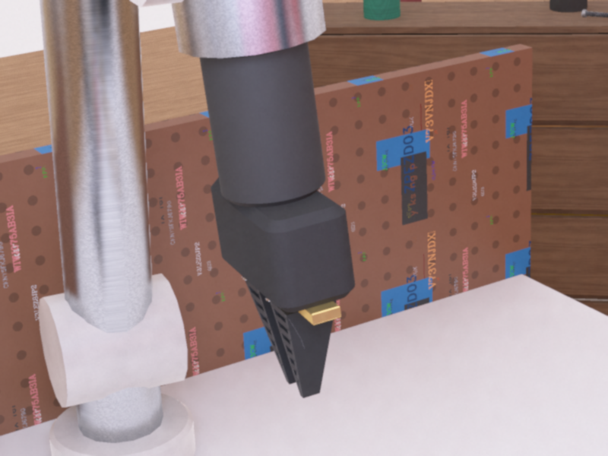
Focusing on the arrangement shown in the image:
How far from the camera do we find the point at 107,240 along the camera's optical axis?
1.119m

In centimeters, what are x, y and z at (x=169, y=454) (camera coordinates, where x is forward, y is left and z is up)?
(119.9, 11.2, -18.9)

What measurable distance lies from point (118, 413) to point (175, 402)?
0.082 m

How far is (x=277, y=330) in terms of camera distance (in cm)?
75.4

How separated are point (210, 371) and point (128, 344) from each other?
239 millimetres

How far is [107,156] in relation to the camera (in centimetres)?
108.4

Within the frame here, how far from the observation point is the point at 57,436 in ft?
3.993

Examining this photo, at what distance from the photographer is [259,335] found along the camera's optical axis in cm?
141.3

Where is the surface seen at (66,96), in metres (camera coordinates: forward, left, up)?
(1.062, 0.176, 0.097)

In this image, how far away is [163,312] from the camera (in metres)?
1.179

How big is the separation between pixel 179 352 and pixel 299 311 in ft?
1.596

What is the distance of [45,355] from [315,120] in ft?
1.958

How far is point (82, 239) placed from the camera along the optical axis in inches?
44.08

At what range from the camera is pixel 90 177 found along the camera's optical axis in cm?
109.0

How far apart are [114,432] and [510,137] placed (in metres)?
0.556

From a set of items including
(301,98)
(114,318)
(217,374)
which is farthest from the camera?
(217,374)

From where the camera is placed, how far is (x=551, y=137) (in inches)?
89.02

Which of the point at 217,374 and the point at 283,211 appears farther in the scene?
the point at 217,374

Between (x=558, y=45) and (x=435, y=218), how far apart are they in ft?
2.654

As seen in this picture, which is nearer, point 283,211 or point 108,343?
point 283,211

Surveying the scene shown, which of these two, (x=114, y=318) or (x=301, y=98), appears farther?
(x=114, y=318)

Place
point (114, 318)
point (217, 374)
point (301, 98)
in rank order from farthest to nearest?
point (217, 374)
point (114, 318)
point (301, 98)

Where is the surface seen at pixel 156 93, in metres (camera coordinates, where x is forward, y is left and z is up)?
(4.748, 0.490, 0.445)
